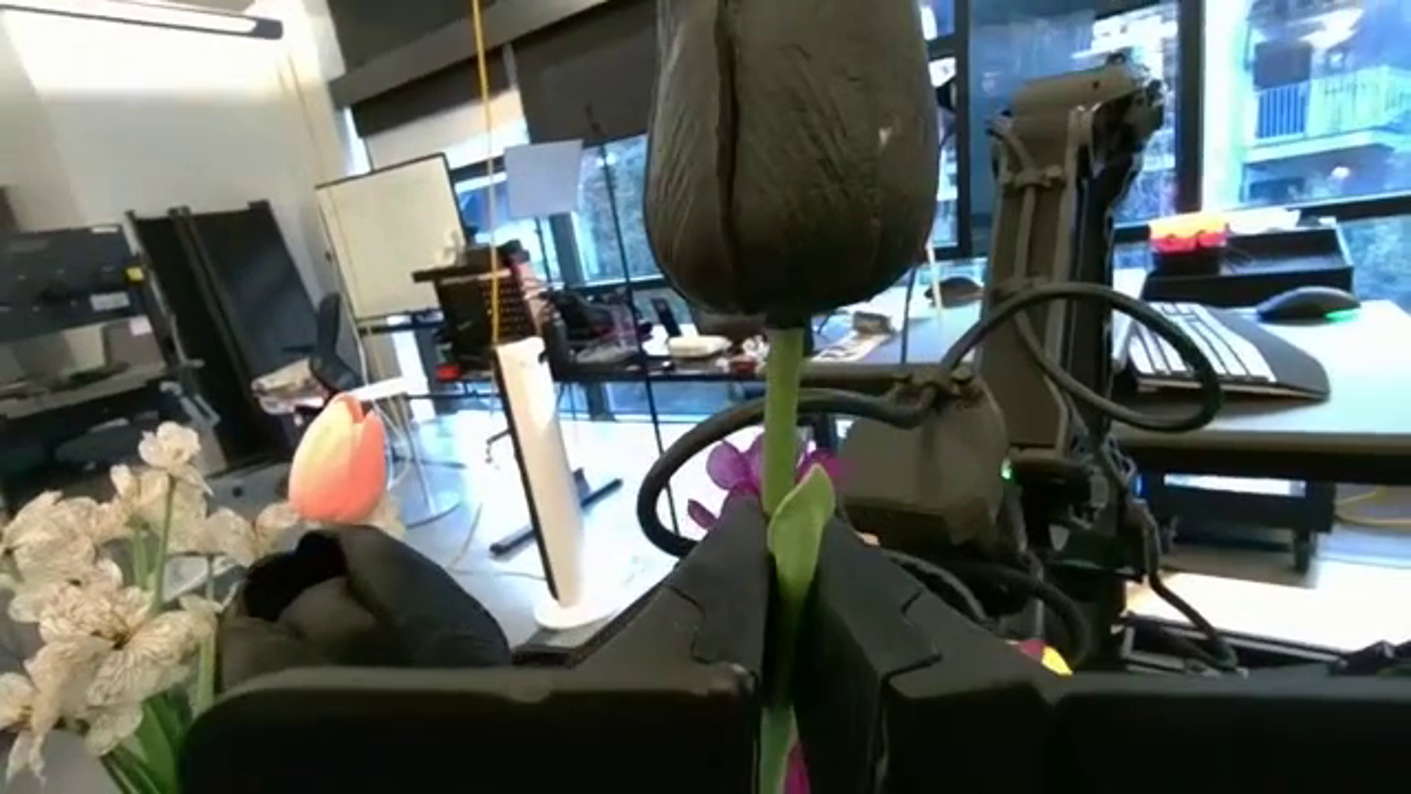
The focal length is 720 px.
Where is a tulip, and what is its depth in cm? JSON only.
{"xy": [340, 455], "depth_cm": 24.2}
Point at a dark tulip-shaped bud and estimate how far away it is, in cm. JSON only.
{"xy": [796, 146], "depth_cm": 8.9}
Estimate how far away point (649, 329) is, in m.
2.768
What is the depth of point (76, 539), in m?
0.245
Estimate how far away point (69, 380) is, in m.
2.630
